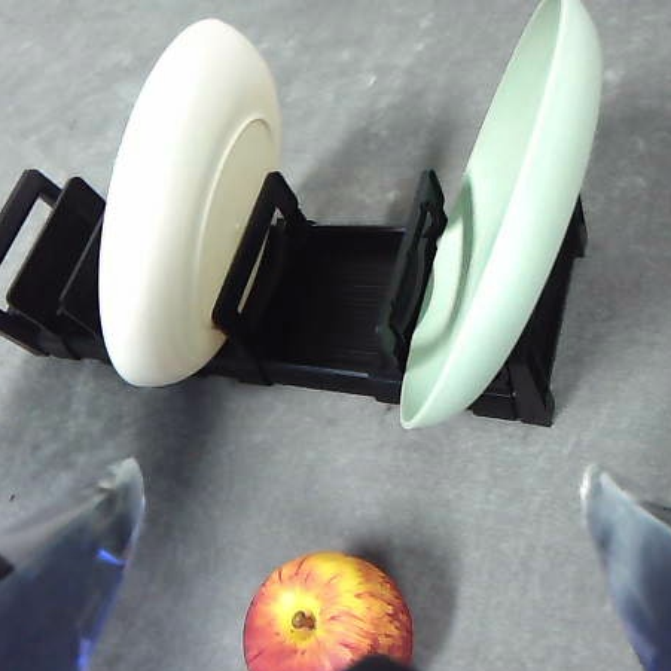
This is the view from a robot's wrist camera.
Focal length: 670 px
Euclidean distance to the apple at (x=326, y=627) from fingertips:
173 mm
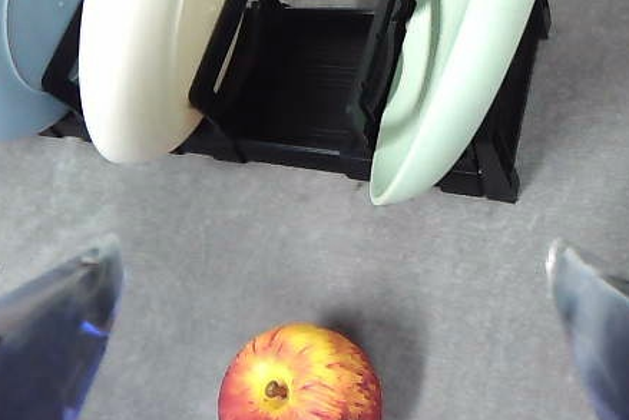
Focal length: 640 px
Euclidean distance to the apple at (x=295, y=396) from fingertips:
174 mm
